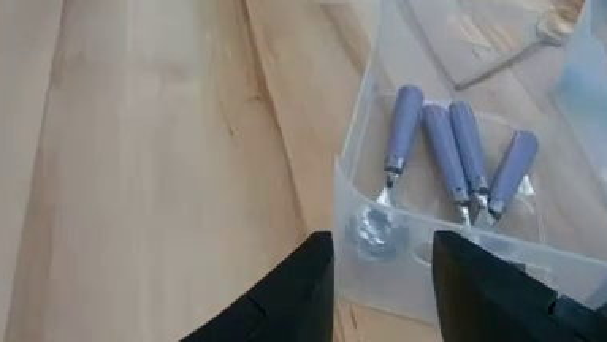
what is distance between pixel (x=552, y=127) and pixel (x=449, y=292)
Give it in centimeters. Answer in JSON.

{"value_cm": 32}

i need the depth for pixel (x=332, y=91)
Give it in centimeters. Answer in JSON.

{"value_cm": 36}

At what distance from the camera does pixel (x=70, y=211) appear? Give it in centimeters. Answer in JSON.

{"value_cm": 27}

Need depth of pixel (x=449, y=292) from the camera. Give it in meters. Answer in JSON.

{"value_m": 0.09}

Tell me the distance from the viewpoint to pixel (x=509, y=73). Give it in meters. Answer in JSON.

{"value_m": 0.41}

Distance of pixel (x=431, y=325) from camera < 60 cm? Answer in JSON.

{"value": true}

